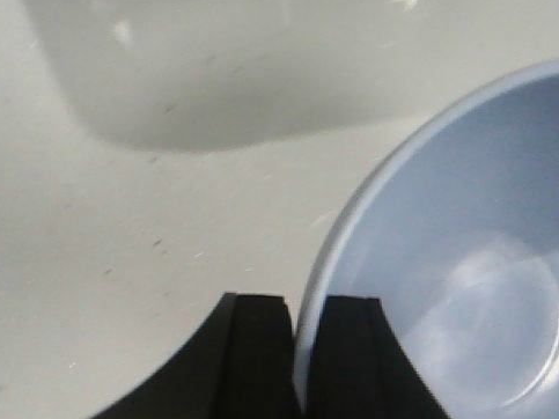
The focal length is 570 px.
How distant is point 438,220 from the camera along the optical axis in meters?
0.145

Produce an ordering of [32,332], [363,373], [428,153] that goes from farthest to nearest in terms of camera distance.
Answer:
[32,332]
[428,153]
[363,373]

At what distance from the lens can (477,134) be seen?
0.132m

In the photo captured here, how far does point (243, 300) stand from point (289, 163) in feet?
0.483

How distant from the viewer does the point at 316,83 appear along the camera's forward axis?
0.843ft

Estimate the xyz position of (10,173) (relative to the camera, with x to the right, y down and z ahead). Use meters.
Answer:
(-0.116, -0.016, 0.253)

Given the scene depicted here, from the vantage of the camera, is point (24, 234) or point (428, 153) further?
point (24, 234)

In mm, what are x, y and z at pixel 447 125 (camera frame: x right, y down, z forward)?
(38, -19, 127)

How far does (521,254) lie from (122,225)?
16.6 cm

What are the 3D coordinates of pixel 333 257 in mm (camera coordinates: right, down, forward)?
(12, 11, 126)

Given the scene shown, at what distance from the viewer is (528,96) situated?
126mm

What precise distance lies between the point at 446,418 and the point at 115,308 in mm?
194

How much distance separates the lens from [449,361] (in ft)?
0.522

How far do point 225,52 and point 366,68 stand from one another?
6.4 cm

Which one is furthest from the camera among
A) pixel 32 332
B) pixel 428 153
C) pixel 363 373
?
pixel 32 332

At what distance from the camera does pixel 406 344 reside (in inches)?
6.17

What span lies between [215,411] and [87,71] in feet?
0.701

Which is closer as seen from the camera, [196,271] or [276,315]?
[276,315]

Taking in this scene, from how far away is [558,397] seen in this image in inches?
6.30

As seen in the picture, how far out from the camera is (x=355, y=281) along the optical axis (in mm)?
142

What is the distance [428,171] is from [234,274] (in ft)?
0.437

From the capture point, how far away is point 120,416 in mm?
75
